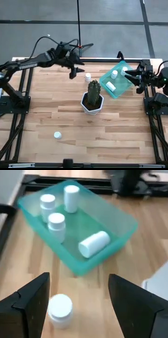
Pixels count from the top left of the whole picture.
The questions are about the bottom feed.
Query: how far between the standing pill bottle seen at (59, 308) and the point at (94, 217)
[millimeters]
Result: About 308 mm.
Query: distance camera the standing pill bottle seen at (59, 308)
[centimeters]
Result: Roughly 22 cm.
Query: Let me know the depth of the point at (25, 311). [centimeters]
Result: Estimated at 6 cm.
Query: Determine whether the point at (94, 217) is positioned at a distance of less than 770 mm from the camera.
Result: yes
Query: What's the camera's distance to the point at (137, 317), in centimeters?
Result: That's 7 cm.
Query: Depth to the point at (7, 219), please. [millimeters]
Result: About 408 mm.
